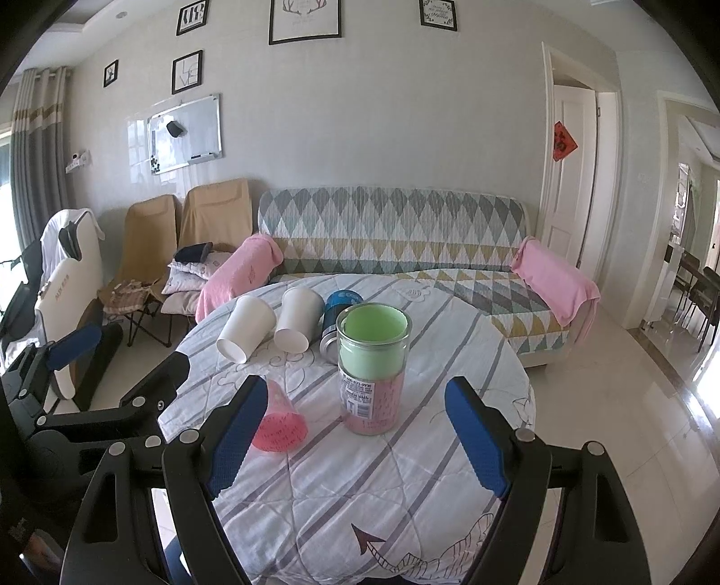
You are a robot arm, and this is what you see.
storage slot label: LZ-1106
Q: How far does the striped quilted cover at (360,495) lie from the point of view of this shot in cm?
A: Roughly 21.6cm.
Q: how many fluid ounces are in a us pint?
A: there are 16 us fluid ounces in a us pint.
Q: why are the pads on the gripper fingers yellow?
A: they're not yellow, they're blue.
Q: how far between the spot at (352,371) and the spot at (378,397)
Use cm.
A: Roughly 3.5cm.
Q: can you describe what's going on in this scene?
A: it's a bright living room with a cloth-covered table in the middle holding several cups and a clear container, and black gripper fingers with blue pads reach in from the front. behind the table there's a patterned sofa with pink cloths over its arms, next to a couple of tan folding chairs. framed pictures and a small whiteboard hang on the pale wall.
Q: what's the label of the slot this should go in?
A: LZ-1106
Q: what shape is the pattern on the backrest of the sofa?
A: the backrest is covered in a diamond pattern.
